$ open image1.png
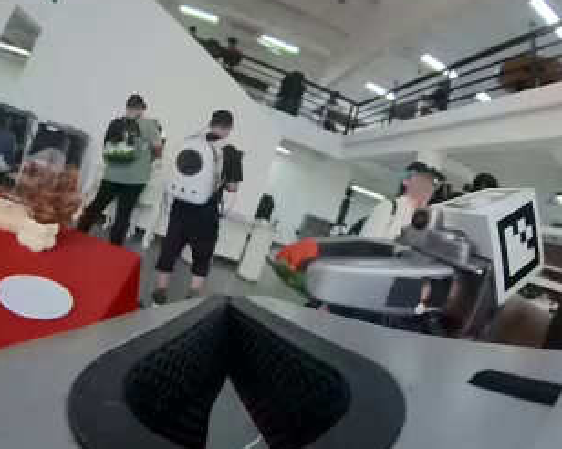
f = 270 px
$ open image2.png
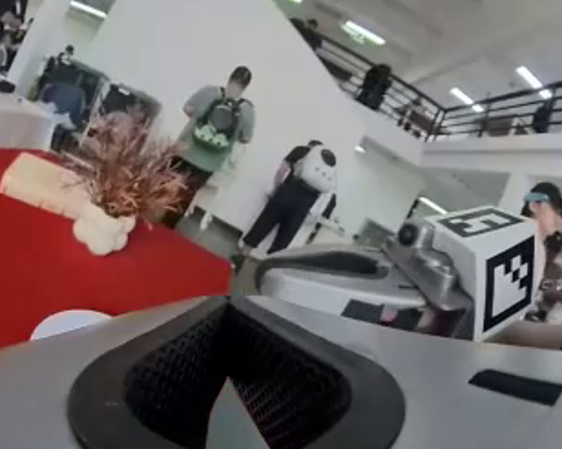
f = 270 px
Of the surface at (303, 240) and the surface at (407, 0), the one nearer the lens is the surface at (303, 240).
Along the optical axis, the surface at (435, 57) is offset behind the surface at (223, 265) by 420 cm.
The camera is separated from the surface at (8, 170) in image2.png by 36 cm.
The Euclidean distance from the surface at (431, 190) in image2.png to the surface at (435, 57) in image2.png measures 276 cm.
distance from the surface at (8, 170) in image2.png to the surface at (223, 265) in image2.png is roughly 56 cm
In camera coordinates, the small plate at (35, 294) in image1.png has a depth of 43 cm.
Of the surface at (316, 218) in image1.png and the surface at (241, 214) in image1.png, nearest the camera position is the surface at (241, 214) in image1.png.
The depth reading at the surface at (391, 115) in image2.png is 475 cm.
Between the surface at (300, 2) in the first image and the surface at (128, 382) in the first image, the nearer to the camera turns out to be the surface at (128, 382) in the first image.
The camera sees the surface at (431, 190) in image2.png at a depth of 531 cm.
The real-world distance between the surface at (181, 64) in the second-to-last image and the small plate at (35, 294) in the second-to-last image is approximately 361 cm.
